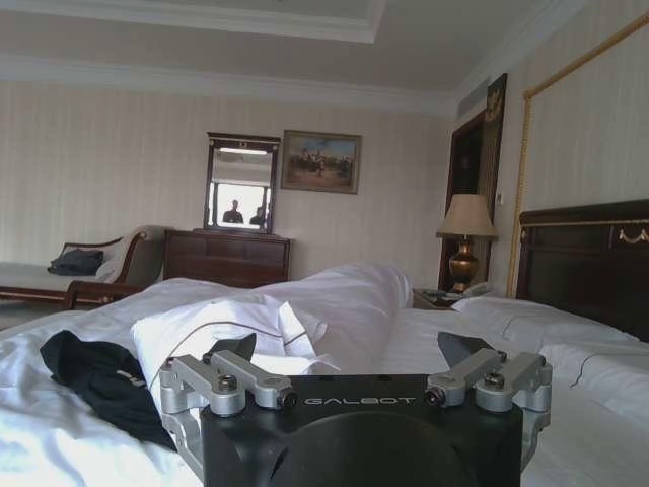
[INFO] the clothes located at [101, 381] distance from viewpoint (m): 0.74
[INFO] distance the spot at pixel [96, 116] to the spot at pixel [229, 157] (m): 1.45
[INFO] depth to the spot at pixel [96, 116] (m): 4.09
